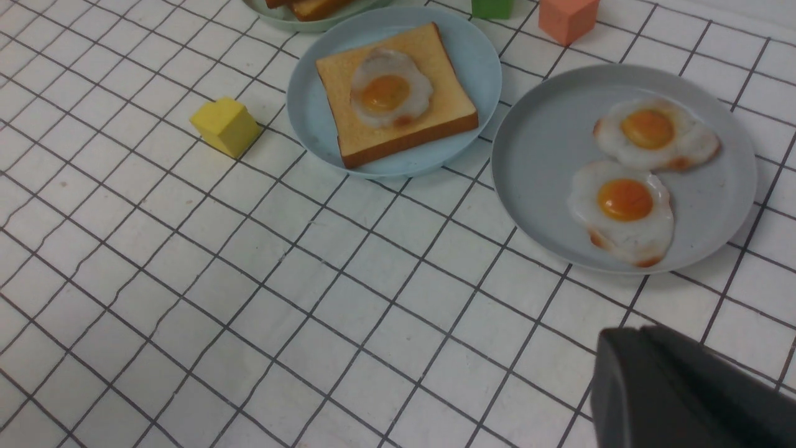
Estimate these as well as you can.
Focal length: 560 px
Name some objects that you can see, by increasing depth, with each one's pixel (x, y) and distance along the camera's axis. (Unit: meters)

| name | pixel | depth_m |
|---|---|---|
| fried egg | [626, 213] | 0.411 |
| fried egg | [648, 134] | 0.437 |
| gray plate | [546, 137] | 0.460 |
| bread slice | [450, 112] | 0.463 |
| yellow block | [226, 124] | 0.473 |
| fried egg | [388, 89] | 0.476 |
| light blue plate | [475, 60] | 0.504 |

